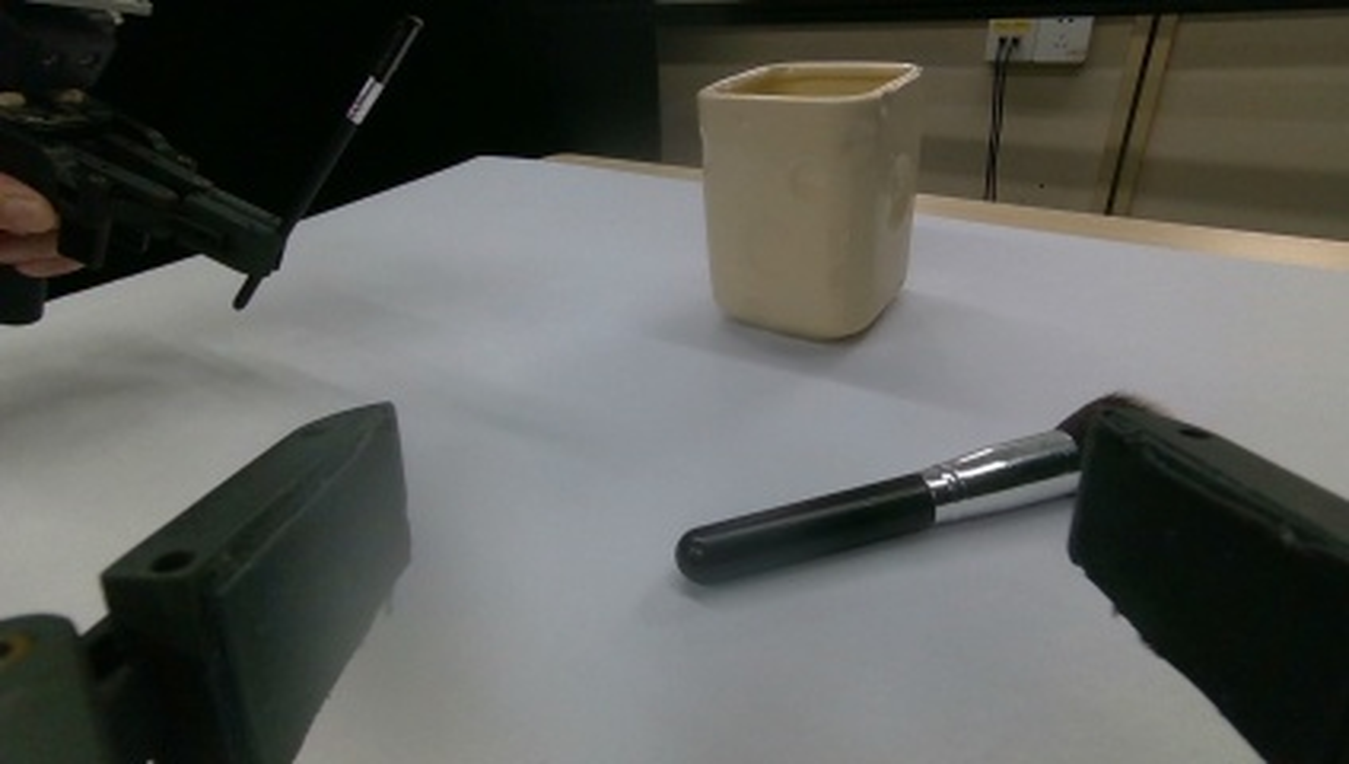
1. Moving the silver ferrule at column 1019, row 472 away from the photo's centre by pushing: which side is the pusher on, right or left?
left
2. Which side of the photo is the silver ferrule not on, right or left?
left
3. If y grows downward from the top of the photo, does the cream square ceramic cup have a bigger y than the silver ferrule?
no
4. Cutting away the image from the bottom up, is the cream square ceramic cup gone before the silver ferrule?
no
